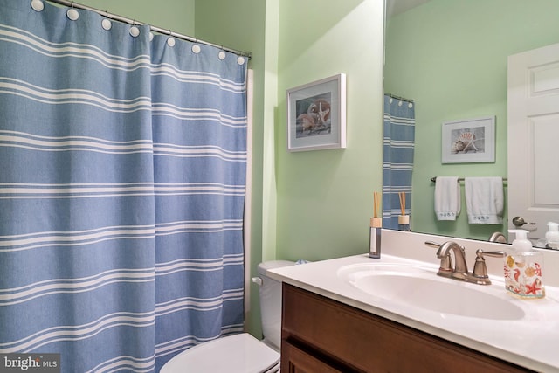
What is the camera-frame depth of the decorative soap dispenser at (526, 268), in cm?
79.2
